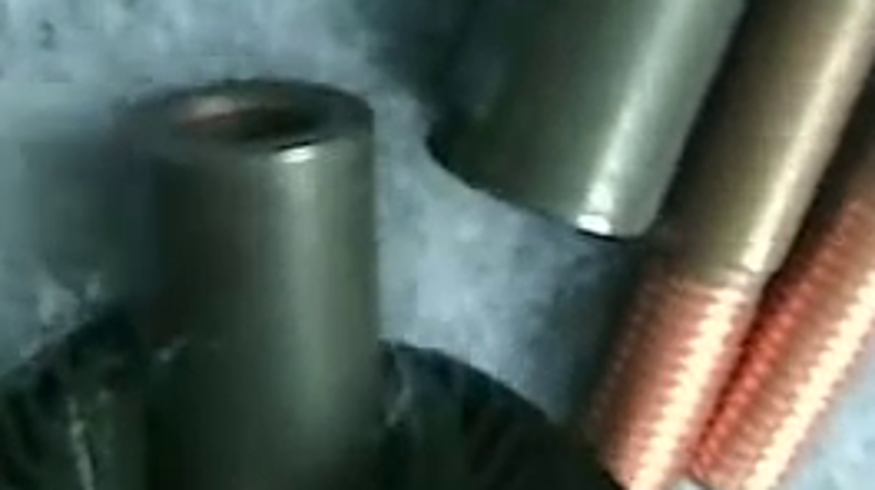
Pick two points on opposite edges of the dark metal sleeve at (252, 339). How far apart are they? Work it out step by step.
True span ≈ 1.6 cm
Endpoints: (151, 343), (380, 335)
Apparent span = sqrt((380 - 151)^2 + (343 - 335)^2) = 229 px
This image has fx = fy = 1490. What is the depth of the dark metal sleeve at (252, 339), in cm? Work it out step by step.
Depth = focal length * true span / apparent span = 1490 * 1.6 / 229 = 10.4 cm
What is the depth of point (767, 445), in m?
0.117
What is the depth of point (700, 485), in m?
0.120
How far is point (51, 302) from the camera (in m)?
0.118
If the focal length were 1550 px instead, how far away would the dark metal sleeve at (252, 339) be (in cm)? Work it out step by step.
Depth = focal length * true span / apparent span = 1550 * 1.6 / 229 = 10.8 cm
